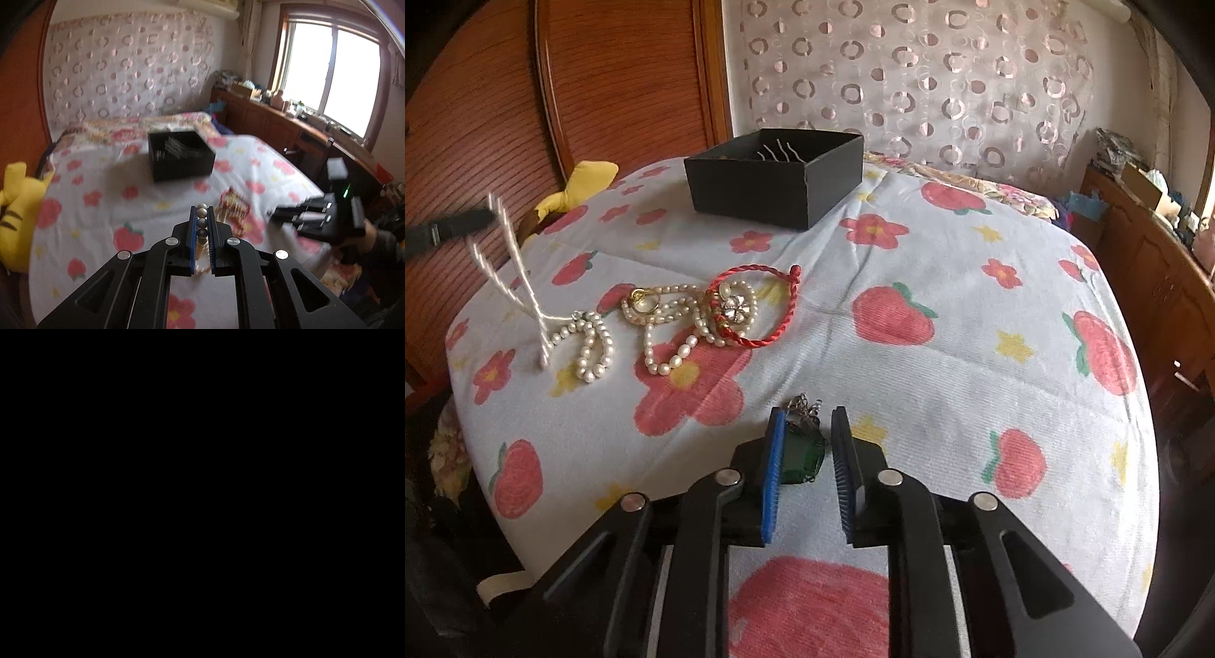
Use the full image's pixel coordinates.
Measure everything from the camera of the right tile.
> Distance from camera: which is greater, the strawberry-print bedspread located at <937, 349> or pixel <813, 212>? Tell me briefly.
Of the two, the strawberry-print bedspread located at <937, 349> and pixel <813, 212>, the farther is pixel <813, 212>.
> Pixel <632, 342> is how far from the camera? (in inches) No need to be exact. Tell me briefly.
Looking through the camera, pixel <632, 342> is about 6in away.
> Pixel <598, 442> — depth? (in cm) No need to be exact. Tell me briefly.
The camera sees pixel <598, 442> at a depth of 12cm.
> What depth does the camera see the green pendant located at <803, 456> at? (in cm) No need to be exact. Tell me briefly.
The camera sees the green pendant located at <803, 456> at a depth of 11cm.
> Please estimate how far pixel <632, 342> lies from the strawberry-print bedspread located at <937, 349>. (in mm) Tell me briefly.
The strawberry-print bedspread located at <937, 349> lies at a distance from pixel <632, 342> of about 173mm.
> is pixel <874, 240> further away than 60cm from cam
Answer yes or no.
no
